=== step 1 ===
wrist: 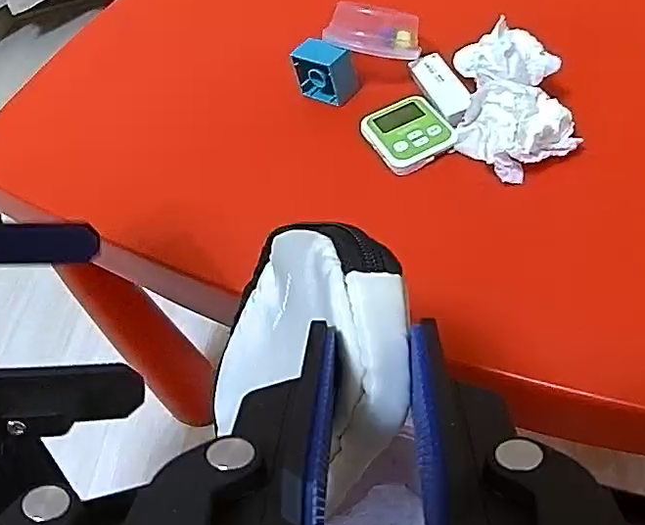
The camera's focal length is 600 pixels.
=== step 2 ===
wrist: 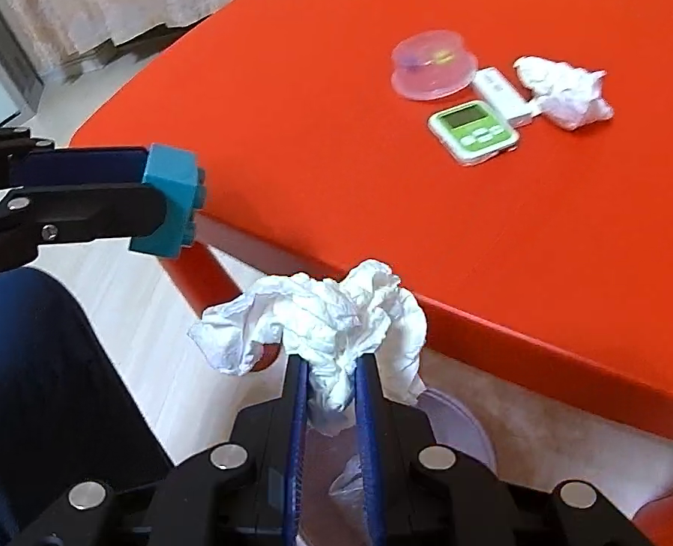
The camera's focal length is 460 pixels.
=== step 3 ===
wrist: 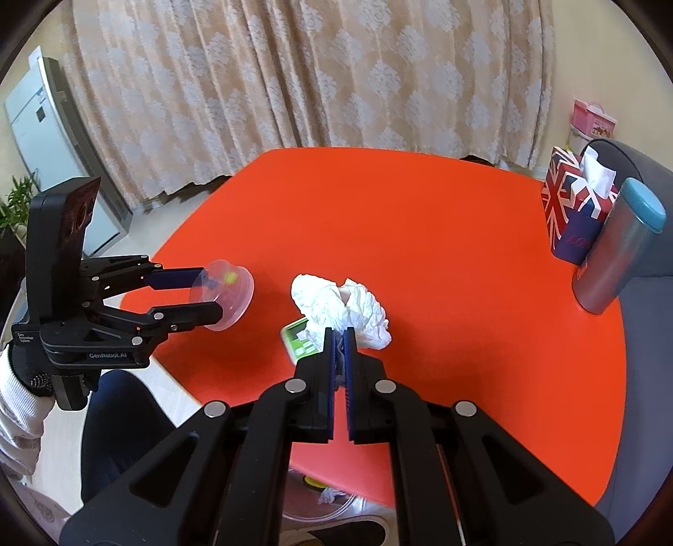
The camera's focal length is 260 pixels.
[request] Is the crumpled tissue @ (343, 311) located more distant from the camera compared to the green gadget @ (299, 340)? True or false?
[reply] false
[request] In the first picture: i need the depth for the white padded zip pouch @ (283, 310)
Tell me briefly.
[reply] About 15.8 cm.
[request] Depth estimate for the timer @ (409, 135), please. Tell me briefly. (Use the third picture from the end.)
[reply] Depth: 30.6 cm.
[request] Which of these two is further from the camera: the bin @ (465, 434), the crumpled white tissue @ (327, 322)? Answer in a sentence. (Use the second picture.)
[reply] The bin is further away.
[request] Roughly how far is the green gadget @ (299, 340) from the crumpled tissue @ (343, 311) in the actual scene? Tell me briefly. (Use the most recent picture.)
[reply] Looks like 13.6 cm.
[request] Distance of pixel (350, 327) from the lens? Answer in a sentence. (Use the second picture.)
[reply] Pixel (350, 327) sits about 11.9 cm away.
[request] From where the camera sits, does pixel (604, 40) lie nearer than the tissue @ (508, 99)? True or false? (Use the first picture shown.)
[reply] false
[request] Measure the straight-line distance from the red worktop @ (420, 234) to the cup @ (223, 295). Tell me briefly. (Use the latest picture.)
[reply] Around 24.6 cm, point to point.
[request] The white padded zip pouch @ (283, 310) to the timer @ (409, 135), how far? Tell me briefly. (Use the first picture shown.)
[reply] Approximately 17.6 cm.
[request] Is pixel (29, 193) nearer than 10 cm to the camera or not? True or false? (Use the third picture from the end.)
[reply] false
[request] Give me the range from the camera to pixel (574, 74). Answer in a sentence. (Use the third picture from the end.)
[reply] That's 31.4 cm.
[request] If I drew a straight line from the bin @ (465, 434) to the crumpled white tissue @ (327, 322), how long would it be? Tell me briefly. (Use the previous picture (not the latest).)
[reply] Somewhere around 39.2 cm.
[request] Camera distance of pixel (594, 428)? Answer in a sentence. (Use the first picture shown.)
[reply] The depth is 21.9 cm.
